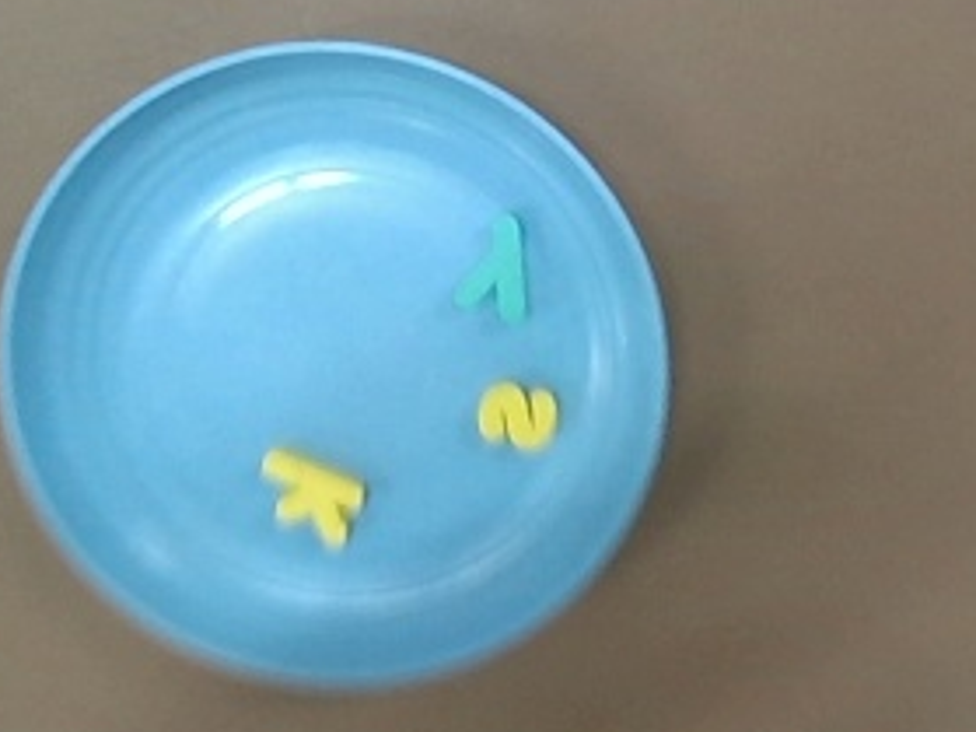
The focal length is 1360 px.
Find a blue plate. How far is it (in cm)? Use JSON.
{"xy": [313, 285], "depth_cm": 42.1}
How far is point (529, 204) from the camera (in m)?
0.418
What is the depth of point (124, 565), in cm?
42.1
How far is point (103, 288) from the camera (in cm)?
41.1
